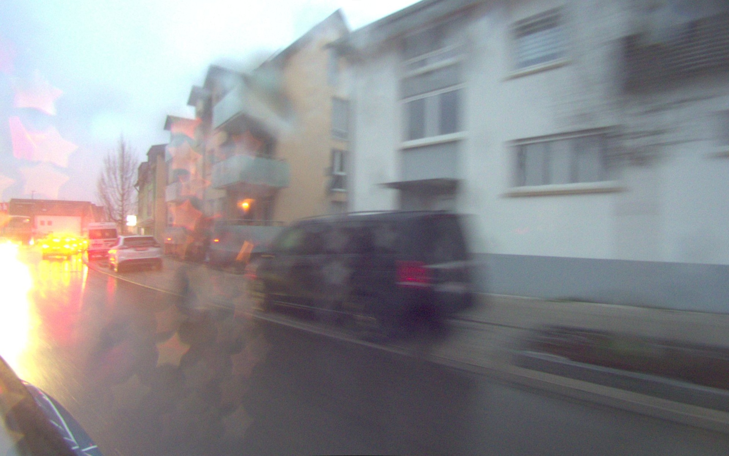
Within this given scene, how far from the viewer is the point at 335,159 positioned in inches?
822

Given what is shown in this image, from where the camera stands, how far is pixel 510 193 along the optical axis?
9.00m

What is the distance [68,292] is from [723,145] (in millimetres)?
16173

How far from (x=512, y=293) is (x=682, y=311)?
3.02m

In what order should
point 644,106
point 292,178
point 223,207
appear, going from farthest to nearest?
point 223,207 > point 292,178 > point 644,106

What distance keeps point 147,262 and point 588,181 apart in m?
17.5

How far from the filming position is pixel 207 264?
21720 mm

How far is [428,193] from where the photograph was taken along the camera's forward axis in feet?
34.7

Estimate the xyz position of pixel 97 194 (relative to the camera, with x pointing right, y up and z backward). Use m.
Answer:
(-14.62, 1.75, -21.15)

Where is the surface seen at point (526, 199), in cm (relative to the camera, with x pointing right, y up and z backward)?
(387, 62, -878)

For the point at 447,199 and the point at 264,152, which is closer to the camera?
the point at 447,199

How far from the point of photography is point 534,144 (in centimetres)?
879

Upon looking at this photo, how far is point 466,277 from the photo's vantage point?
5.62 m

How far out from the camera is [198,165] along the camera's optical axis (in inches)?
915

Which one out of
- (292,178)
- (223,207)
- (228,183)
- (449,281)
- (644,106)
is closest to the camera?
(644,106)

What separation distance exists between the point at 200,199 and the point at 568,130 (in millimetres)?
20185

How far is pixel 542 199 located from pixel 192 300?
19.8 meters

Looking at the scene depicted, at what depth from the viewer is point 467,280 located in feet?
18.6

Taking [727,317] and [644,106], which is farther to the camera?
[727,317]

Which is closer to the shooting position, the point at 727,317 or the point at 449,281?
the point at 449,281

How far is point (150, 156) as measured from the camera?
3291 centimetres

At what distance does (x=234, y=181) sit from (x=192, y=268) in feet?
21.0

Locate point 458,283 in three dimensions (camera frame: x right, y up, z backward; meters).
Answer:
(1.48, -0.82, -5.62)
